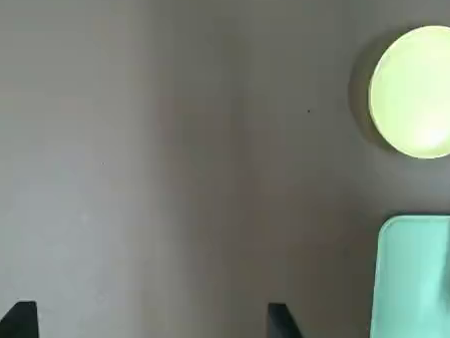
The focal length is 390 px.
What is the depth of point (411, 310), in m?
0.597
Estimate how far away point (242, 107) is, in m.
0.546
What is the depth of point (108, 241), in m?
0.549
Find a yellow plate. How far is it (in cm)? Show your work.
Position in the image: (430, 86)
Edges: (430, 26), (430, 157)
Apparent span = 157 − 26 = 131 px
True span ≈ 18.5 cm
Depth = focal length × true span / apparent span = 390 × 18.5 / 131 = 55.1 cm
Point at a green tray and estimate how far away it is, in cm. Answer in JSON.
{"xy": [421, 258], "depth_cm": 58.9}
